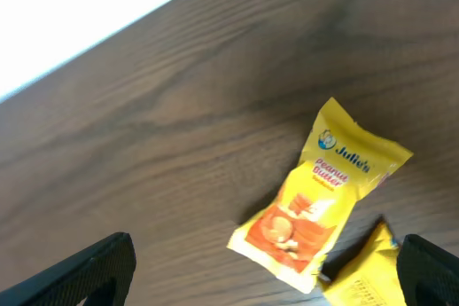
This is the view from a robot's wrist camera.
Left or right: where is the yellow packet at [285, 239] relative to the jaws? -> right
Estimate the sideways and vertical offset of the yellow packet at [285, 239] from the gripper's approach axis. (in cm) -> right 1.6 / down 6.7
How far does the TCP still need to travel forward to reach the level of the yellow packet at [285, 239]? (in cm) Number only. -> 7.4
